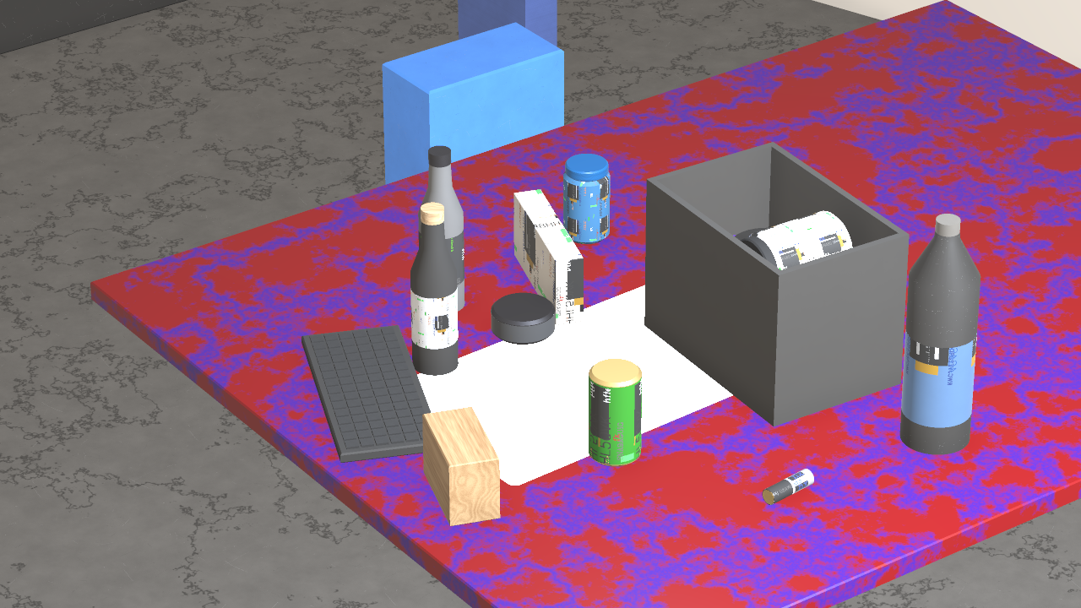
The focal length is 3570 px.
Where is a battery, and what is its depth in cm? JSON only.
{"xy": [788, 486], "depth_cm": 436.8}
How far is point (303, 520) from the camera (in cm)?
580.8
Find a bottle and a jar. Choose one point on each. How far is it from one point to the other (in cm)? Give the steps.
Bottle: at (434, 298), depth ≈ 457.6 cm
Jar: at (586, 198), depth ≈ 489.6 cm
Offset across the image ≈ 24.2 cm
Depth offset = 489.6 - 457.6 = 32.0 cm
Total distance = √(offset across the image² + depth offset²) = √(24.2² + 32.0²) = 40.1 cm
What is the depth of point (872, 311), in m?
4.528
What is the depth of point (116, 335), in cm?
632.6
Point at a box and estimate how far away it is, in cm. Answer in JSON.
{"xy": [548, 256], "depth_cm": 473.0}
